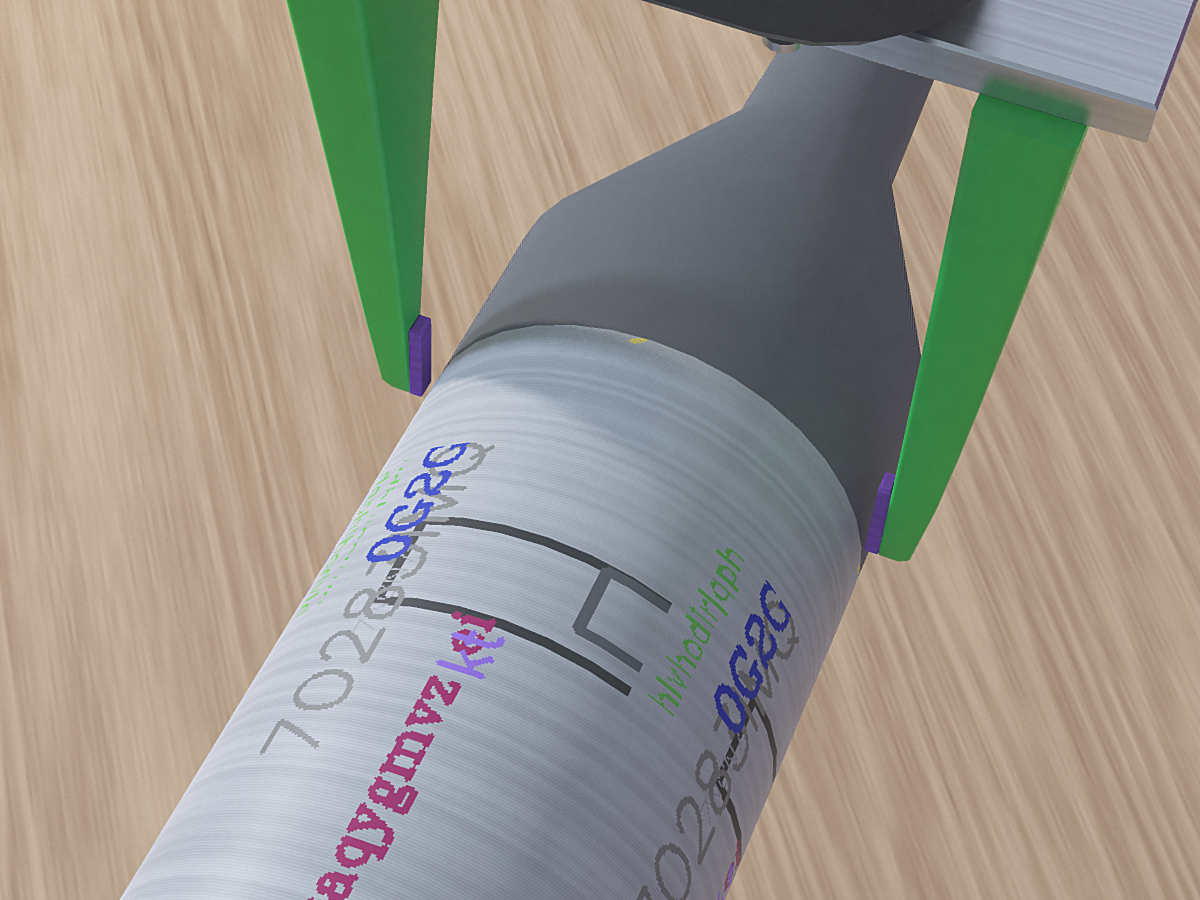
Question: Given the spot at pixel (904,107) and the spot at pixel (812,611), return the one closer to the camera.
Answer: The spot at pixel (812,611)

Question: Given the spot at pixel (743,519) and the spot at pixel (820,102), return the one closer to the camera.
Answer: The spot at pixel (743,519)

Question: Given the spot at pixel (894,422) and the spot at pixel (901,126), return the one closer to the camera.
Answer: The spot at pixel (894,422)

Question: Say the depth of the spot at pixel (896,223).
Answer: Approx. 40.4 centimetres

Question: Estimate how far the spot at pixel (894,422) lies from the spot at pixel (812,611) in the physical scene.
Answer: Approx. 4.1 centimetres

